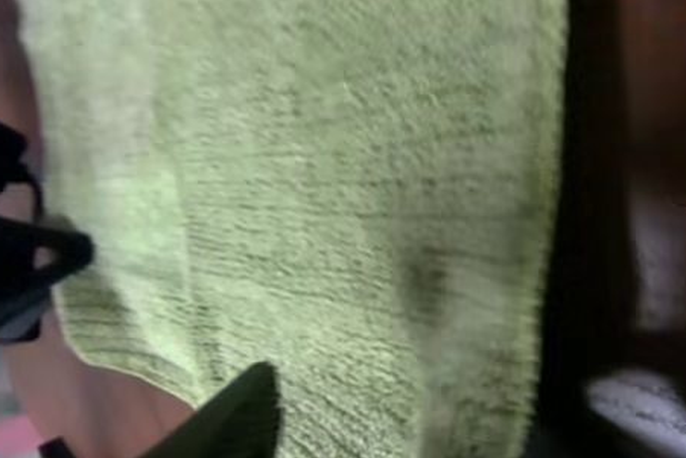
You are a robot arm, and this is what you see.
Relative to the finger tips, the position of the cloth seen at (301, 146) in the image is higher.
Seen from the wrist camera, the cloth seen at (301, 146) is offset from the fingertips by 1.9 centimetres left.
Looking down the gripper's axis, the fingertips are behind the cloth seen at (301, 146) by 3.6 centimetres.
